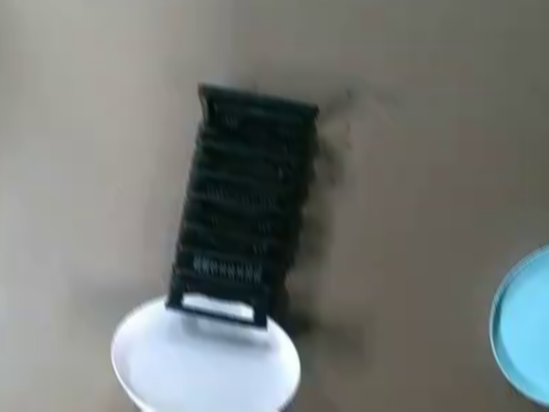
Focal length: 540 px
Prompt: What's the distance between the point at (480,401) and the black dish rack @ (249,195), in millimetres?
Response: Just about 354 mm.

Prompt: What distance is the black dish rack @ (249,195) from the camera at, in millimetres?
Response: Looks like 576 mm.

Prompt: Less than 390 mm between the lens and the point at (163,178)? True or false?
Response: false

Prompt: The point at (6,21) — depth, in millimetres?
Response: The depth is 598 mm.

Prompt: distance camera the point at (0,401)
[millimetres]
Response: 596 mm.

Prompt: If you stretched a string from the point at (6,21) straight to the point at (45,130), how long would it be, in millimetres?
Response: About 128 mm apart.

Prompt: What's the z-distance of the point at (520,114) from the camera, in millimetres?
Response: Estimated at 619 mm.

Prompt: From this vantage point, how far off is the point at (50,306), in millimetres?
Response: About 599 mm from the camera.

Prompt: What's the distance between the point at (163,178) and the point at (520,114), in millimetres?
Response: Around 398 mm, point to point.

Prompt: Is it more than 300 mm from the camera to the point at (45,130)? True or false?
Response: true

